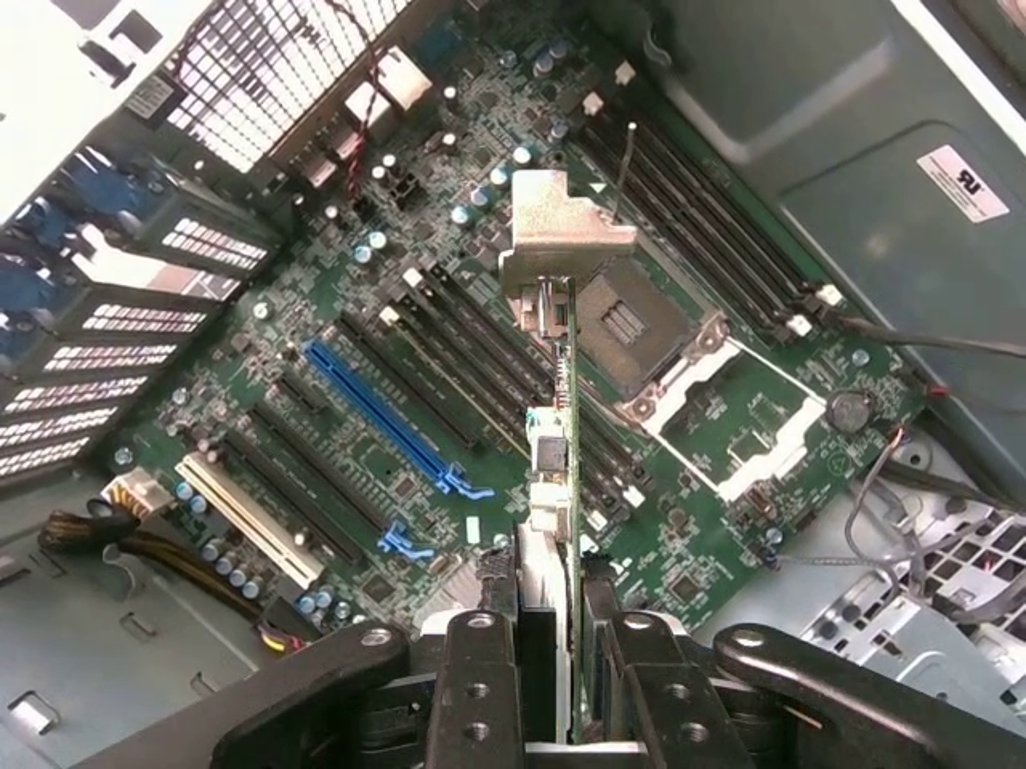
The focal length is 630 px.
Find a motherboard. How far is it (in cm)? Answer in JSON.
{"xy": [337, 439], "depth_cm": 31.3}
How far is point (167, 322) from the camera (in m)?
0.268
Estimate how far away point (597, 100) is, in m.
0.286
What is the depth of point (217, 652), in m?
0.283
